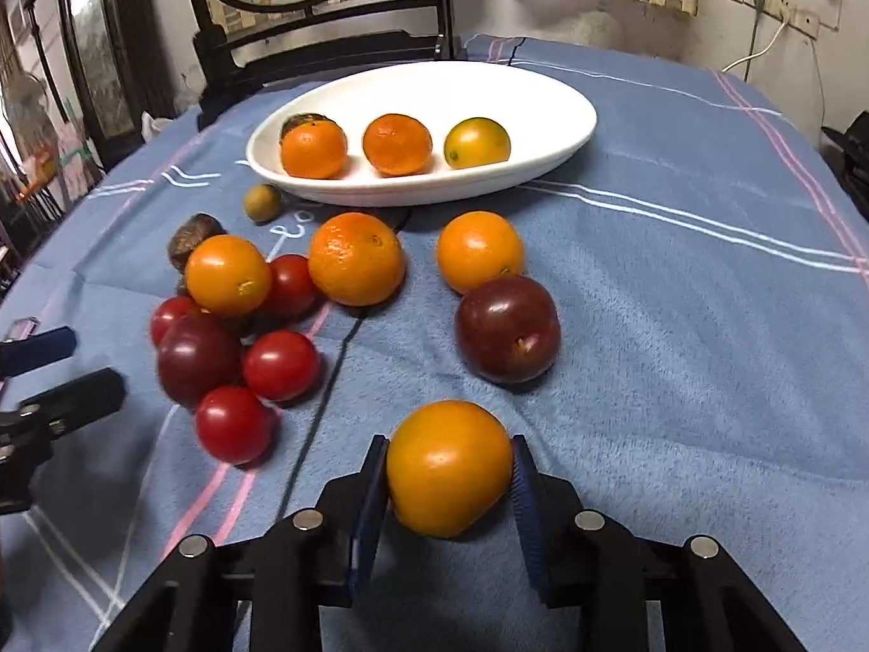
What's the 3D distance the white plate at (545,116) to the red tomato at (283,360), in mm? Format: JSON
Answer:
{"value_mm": 263}
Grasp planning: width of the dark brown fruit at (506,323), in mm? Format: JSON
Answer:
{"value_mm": 35}
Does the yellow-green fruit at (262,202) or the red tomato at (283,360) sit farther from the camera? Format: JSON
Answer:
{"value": "yellow-green fruit"}
